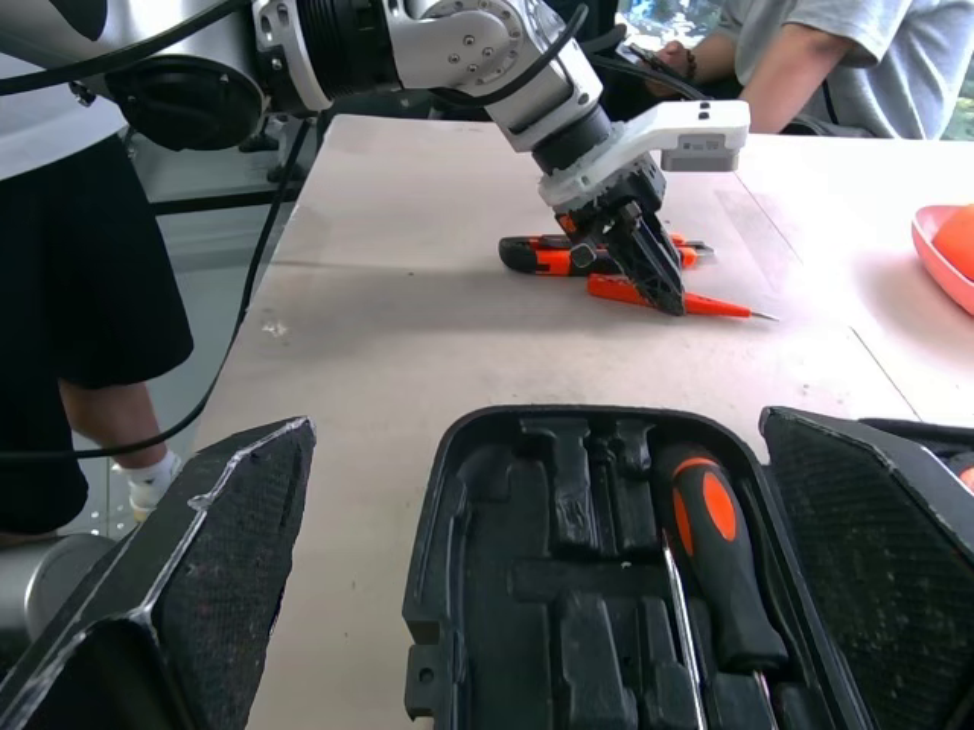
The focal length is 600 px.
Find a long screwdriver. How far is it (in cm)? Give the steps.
Pixel: (711, 528)
Endpoints: (683, 444), (766, 697)
Size in pixels = sqrt((766 - 683)**2 + (697 - 444)**2) = 266 px
Actual size ~ 9.9 cm
Distance = focal length * actual size / size in pixels = 600 * 9.9 / 266 = 22.3 cm
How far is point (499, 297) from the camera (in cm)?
37.4
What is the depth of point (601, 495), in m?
0.251
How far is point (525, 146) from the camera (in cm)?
33.6
